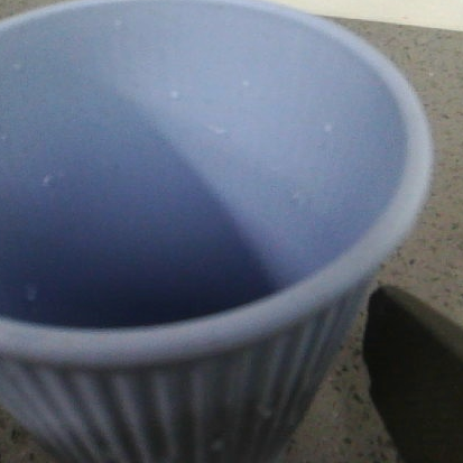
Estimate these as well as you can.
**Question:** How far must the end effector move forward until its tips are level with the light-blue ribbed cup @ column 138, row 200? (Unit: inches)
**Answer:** 0.8 inches

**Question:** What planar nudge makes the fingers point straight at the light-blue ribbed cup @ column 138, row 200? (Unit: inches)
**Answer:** 0.4 inches left, 0.9 inches up

